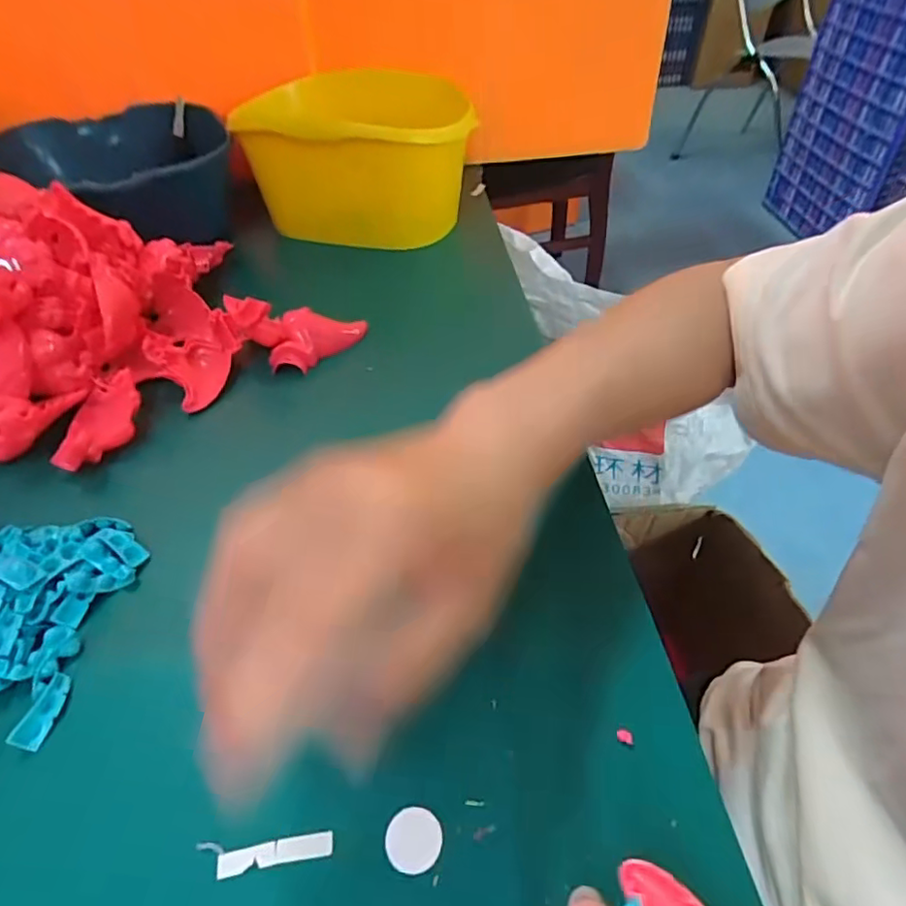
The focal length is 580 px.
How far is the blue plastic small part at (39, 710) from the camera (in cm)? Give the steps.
Edges: (59, 672), (22, 750)
Real size ≈ 3.6 cm
Apparent size = √((59 - 22)² + (750 - 672)²) = 86 px
Distance = focal length · real size / apparent size = 580 · 3.6 / 86 = 24.3 cm
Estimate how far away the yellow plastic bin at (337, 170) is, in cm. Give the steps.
Edges: (227, 121), (477, 121)
Real size ≈ 24.7 cm
Apparent size = 477 - 227 = 250 px
Distance = focal length · real size / apparent size = 580 · 24.7 / 250 = 57.3 cm
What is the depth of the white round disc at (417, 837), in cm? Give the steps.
Edges: (413, 806), (413, 876)
Real size ≈ 2.5 cm
Apparent size = 876 - 806 = 70 px
Distance = focal length · real size / apparent size = 580 · 2.5 / 70 = 20.7 cm
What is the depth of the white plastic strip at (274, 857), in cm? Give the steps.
Edges: (216, 867), (333, 841)
Real size ≈ 4.3 cm
Apparent size = √((333 - 216)² + (867 - 841)²) = 120 px
Distance = focal length · real size / apparent size = 580 · 4.3 / 120 = 20.8 cm
